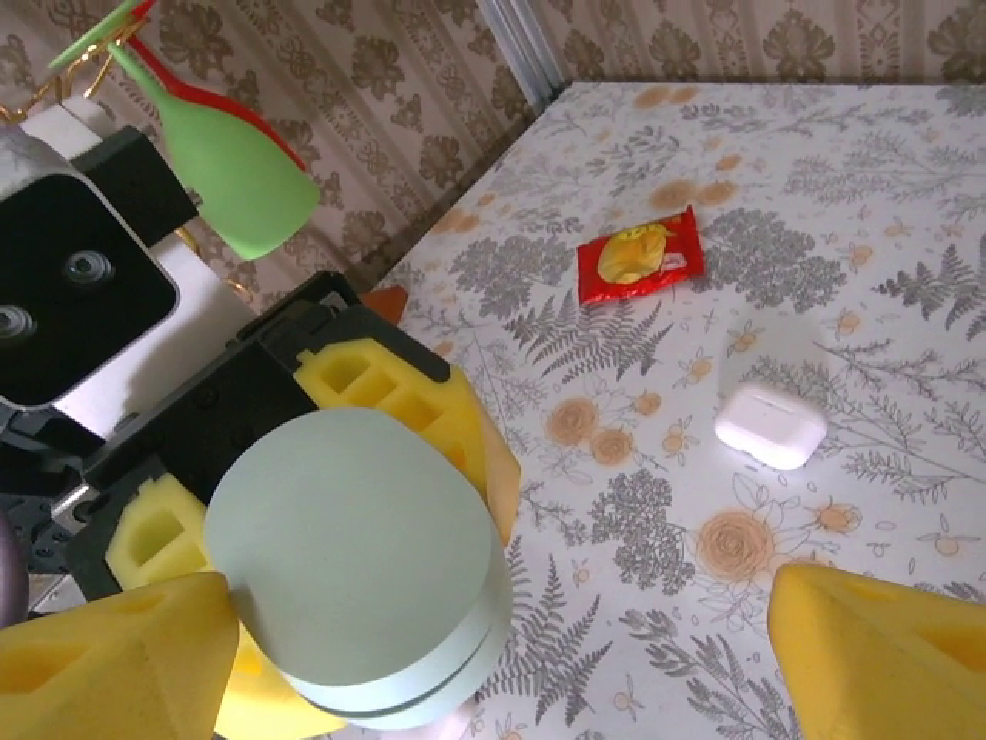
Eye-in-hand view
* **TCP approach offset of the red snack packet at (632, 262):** 40.9 cm
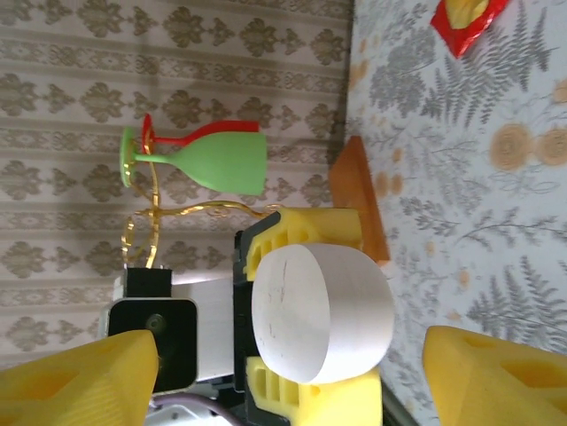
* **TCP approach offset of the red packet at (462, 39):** 29.5 cm
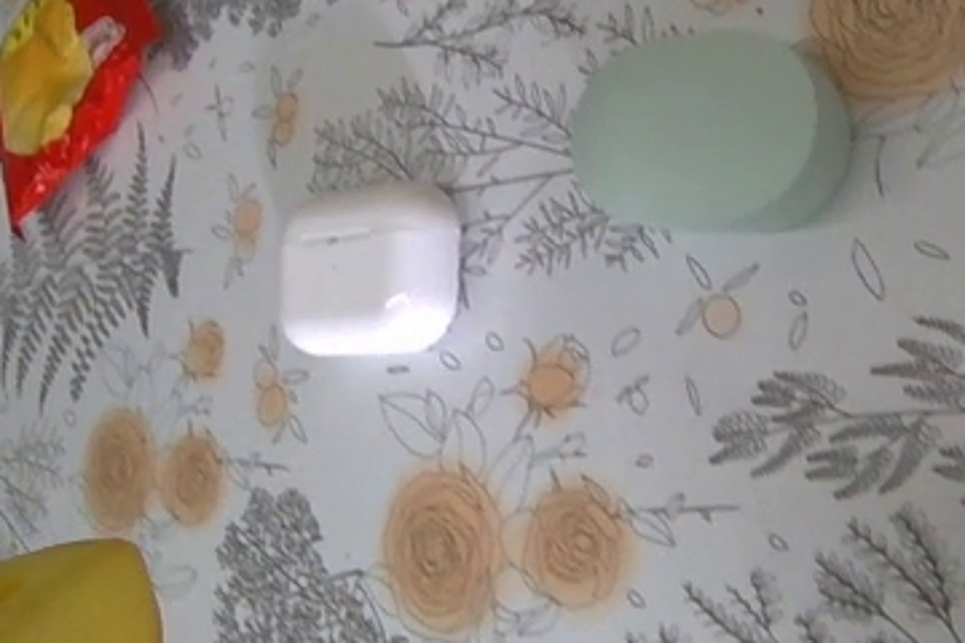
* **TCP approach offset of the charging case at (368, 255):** 16.5 cm
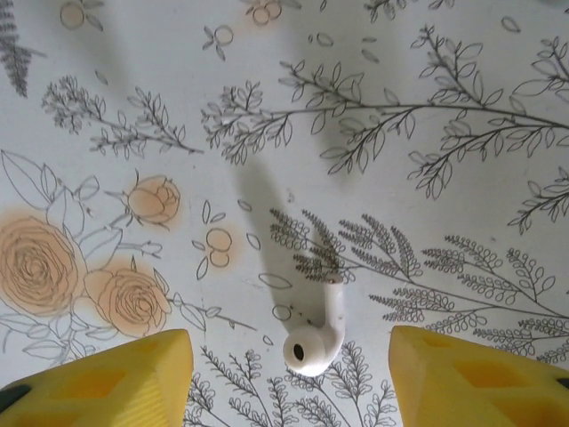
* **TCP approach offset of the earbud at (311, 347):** 1.2 cm
